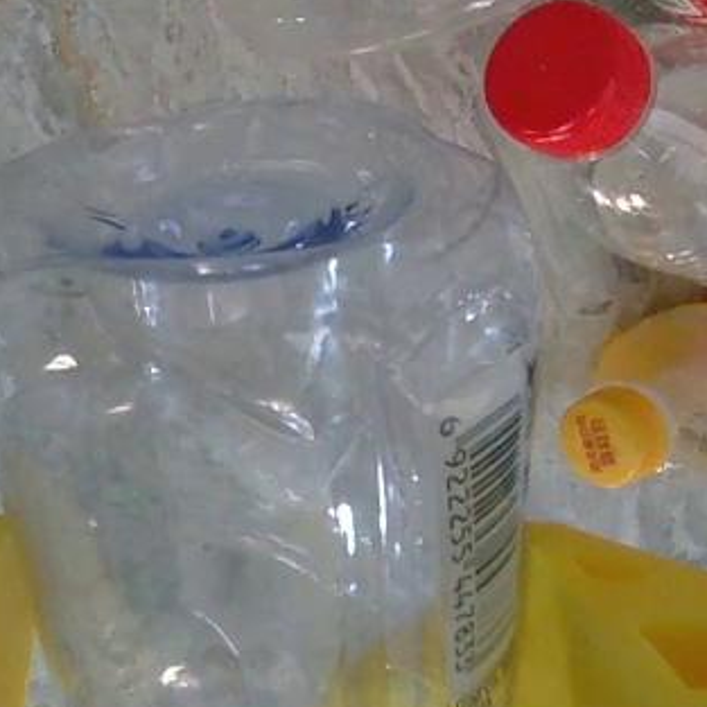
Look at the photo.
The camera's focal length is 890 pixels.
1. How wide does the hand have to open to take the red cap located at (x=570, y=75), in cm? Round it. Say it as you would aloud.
three centimetres
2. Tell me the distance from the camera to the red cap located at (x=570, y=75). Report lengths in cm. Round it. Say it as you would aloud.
eighteen centimetres
